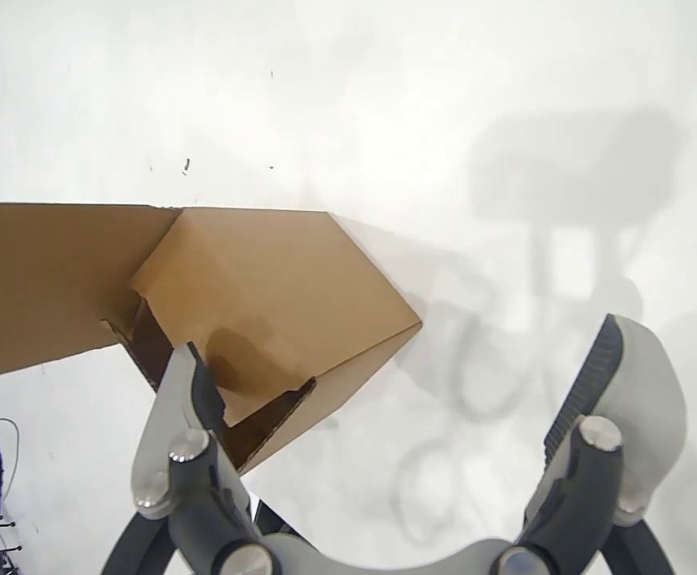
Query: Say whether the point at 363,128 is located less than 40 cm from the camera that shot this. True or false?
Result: True
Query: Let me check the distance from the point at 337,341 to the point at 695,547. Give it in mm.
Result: 162 mm
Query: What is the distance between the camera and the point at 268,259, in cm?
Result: 13.9 cm
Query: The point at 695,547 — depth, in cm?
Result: 12.2 cm
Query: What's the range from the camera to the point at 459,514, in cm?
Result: 18.0 cm
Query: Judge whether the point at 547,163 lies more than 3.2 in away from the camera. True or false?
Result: True
